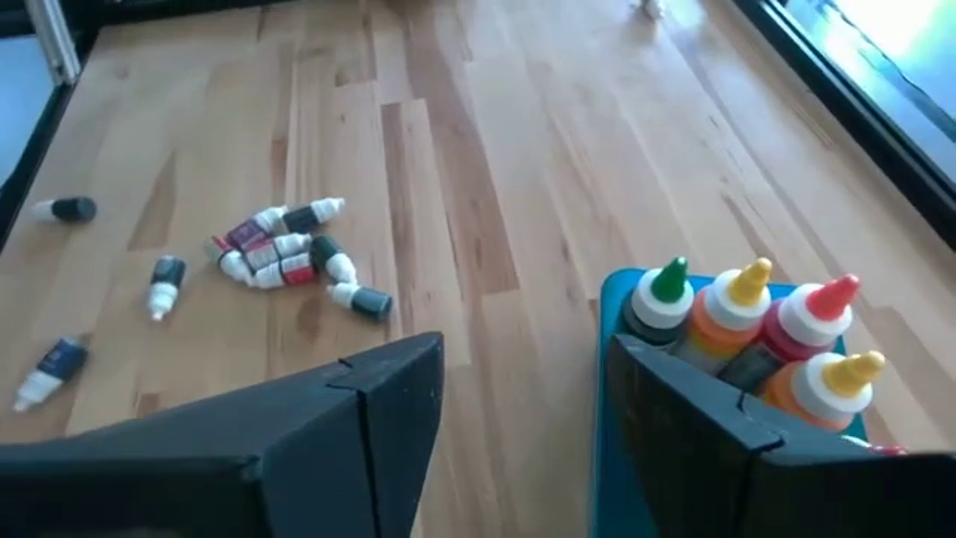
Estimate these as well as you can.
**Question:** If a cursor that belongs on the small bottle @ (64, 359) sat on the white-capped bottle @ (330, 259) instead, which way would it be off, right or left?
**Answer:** right

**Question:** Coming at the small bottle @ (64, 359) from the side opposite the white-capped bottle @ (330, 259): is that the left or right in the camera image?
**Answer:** left

